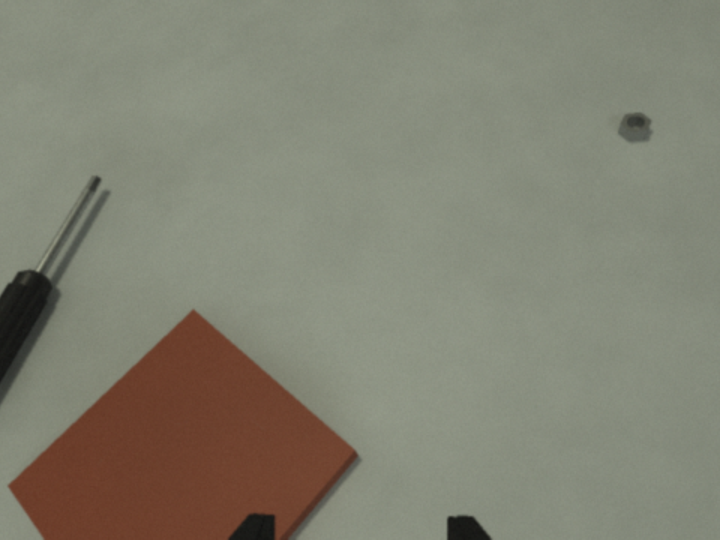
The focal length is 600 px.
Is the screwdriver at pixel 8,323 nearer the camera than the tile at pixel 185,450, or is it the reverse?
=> the tile
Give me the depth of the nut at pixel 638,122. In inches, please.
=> 11.8 in
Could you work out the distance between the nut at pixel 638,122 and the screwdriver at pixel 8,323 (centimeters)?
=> 32.1 cm
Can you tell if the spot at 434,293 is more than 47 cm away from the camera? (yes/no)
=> no
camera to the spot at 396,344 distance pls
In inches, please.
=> 10.2 in
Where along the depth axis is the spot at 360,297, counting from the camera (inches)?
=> 10.9 in
